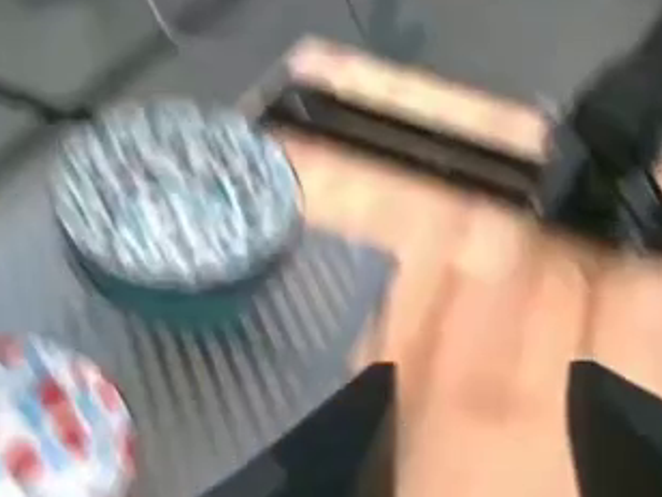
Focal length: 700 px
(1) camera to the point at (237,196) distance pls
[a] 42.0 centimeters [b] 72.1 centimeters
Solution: [a] 42.0 centimeters
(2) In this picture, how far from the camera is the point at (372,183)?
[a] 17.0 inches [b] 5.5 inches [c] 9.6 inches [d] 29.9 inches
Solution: [d] 29.9 inches
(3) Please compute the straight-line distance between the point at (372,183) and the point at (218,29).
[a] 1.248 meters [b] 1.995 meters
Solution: [b] 1.995 meters
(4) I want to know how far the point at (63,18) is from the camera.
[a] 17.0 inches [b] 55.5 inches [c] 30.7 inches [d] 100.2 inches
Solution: [d] 100.2 inches
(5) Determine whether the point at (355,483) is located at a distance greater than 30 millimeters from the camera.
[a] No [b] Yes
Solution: [b] Yes
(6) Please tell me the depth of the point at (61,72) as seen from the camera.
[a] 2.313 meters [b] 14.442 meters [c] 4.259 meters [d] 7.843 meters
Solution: [a] 2.313 meters
